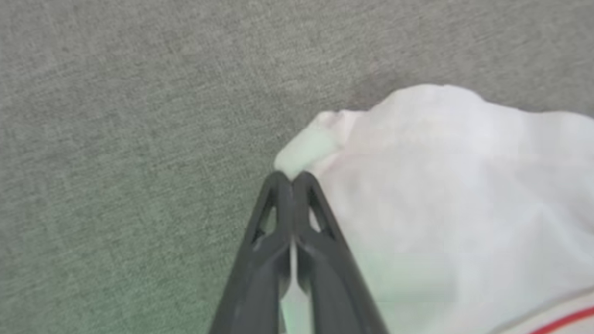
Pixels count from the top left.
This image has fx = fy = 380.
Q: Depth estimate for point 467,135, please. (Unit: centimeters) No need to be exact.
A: I'd estimate 13 centimeters.
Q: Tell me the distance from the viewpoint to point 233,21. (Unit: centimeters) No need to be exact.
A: That's 14 centimeters.
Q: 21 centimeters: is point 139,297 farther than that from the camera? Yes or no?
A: no
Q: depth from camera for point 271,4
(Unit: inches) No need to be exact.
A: Roughly 6 inches.
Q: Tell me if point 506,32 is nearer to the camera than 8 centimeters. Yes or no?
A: no
